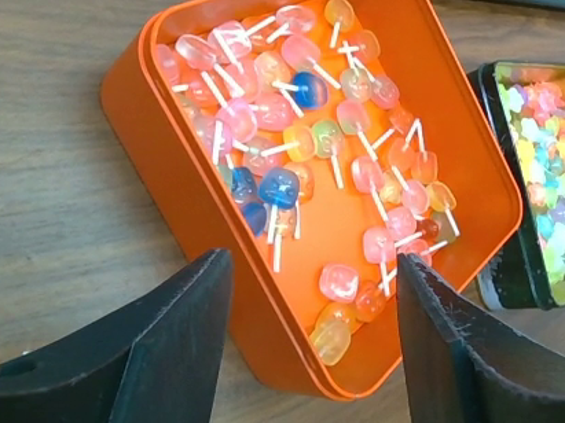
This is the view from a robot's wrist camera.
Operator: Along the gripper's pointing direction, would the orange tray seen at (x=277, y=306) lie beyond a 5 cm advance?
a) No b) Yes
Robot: a
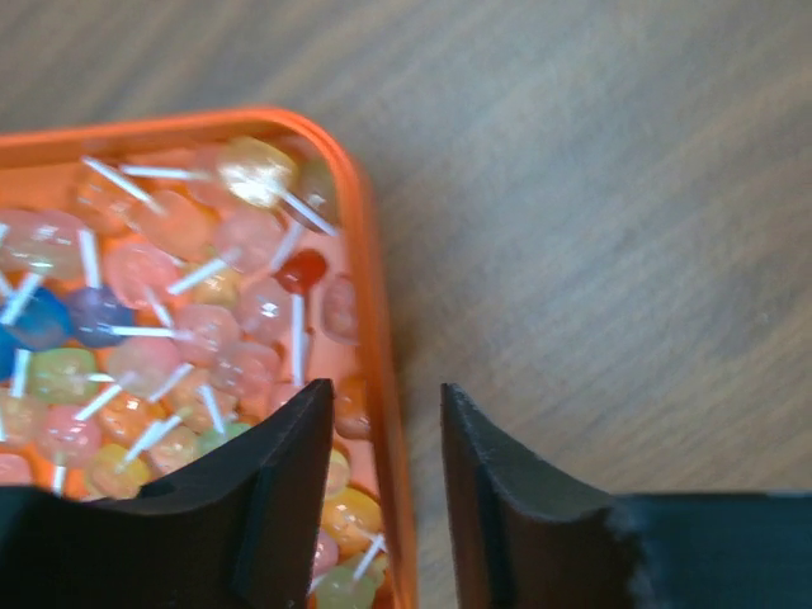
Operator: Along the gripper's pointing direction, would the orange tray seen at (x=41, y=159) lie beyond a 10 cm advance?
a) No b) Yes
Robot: a
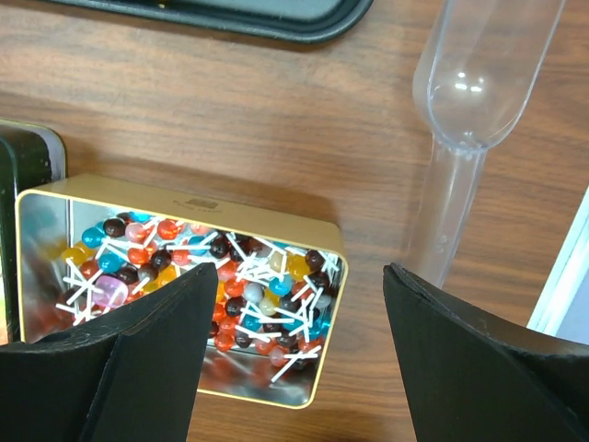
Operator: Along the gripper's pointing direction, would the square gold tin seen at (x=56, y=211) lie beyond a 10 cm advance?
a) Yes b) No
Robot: b
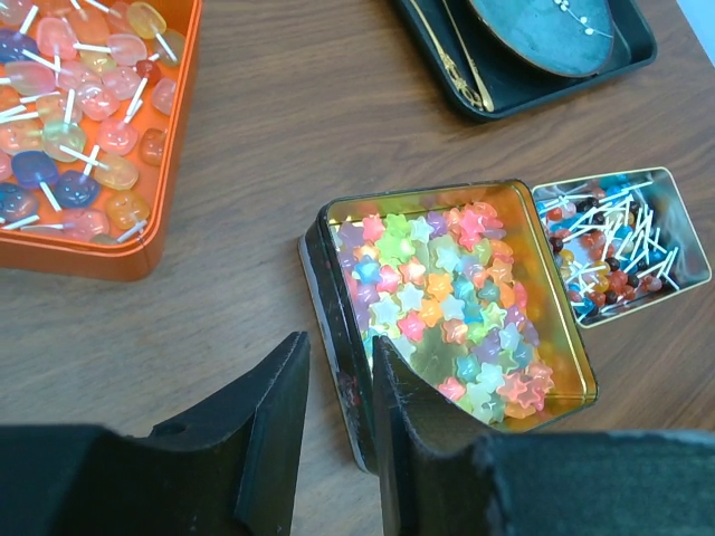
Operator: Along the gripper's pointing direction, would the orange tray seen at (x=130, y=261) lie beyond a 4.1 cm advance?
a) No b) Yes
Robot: b
